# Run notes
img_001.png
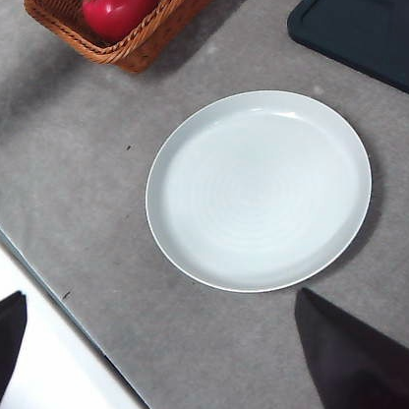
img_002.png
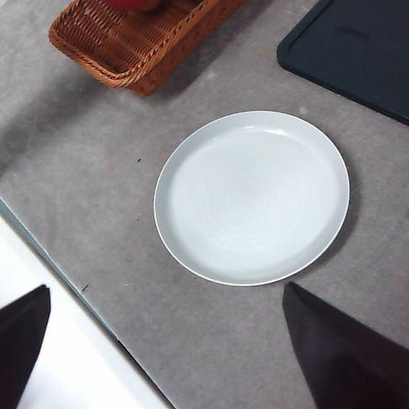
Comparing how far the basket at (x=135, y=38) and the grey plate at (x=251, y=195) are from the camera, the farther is the basket.
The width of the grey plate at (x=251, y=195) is 18.5 centimeters.
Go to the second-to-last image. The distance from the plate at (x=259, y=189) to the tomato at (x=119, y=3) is 23.7 centimeters.
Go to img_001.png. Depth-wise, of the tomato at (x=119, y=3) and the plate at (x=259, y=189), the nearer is the plate.
